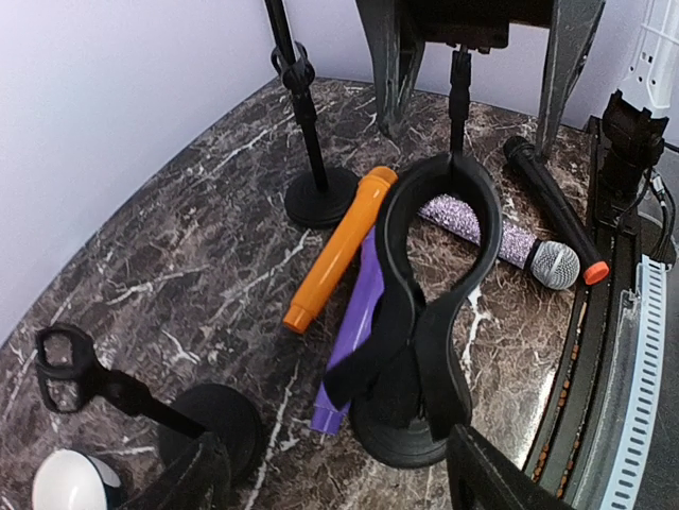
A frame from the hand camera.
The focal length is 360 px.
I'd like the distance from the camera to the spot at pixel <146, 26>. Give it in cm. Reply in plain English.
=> The z-distance from the camera to the spot at pixel <146, 26> is 51.9 centimeters.
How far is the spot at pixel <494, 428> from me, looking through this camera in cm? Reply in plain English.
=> The distance between the camera and the spot at pixel <494, 428> comes out to 28.1 centimeters.
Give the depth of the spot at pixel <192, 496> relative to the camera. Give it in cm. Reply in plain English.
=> The spot at pixel <192, 496> lies at roughly 6.5 centimeters from the camera.
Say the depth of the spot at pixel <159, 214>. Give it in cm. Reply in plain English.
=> From where the picture was taken, the spot at pixel <159, 214> is about 55.0 centimeters away.
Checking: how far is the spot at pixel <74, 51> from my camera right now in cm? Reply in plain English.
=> The scene depth at the spot at pixel <74, 51> is 43.0 centimeters.
